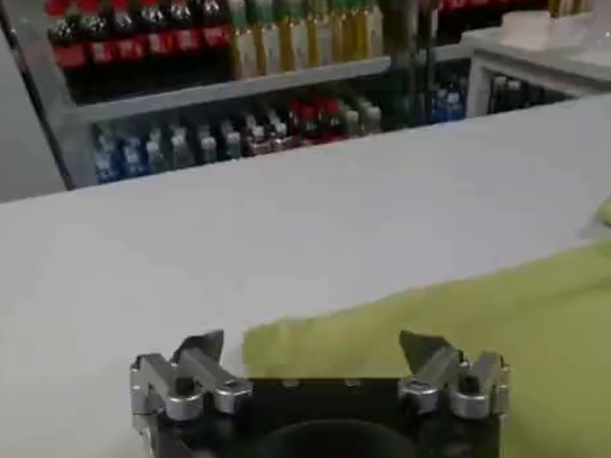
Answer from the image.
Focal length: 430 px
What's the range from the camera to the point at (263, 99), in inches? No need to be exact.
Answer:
55 inches.
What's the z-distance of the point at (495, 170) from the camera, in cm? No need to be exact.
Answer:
44 centimetres.
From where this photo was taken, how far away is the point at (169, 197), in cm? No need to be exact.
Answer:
46 centimetres.
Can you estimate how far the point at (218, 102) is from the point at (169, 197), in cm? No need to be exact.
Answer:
100 centimetres.
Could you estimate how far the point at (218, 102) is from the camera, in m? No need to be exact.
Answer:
1.38 metres.
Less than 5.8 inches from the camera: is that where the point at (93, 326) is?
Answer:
No.
